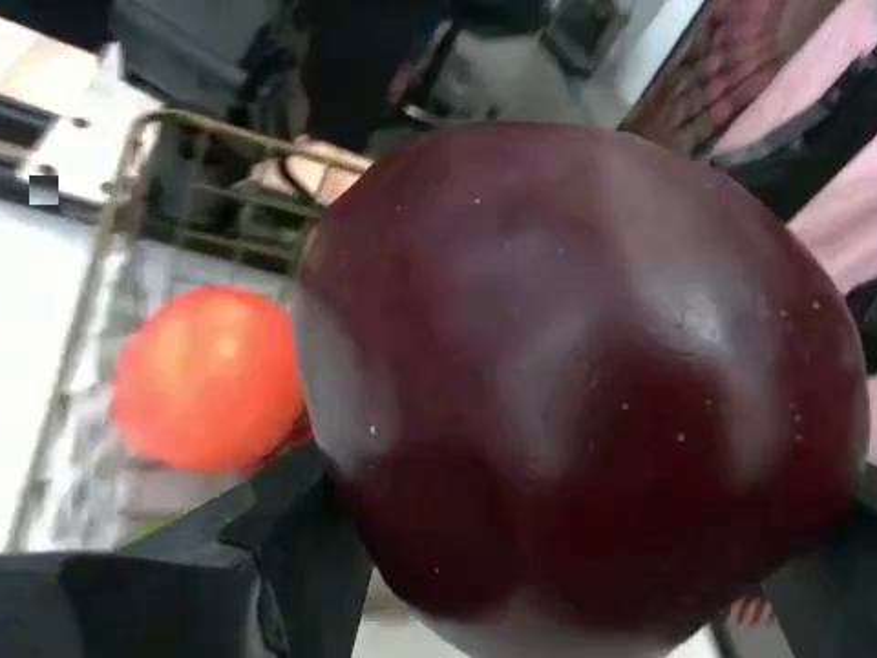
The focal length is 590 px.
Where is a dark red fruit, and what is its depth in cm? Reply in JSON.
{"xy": [583, 368], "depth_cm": 5.9}
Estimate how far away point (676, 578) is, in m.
0.06
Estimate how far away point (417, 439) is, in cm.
6.5
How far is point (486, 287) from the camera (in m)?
0.06
